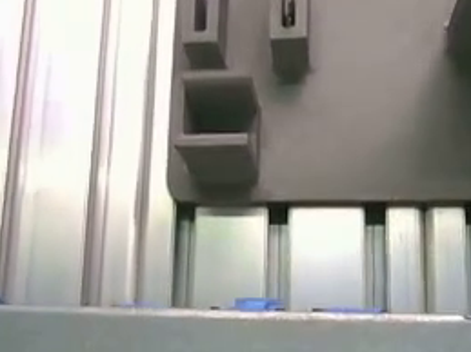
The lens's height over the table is 292 millimeters.
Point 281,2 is 28 millimeters above the table.
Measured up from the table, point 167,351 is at 171 millimeters.
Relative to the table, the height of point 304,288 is 0 millimeters.
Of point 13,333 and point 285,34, point 285,34 is lower.
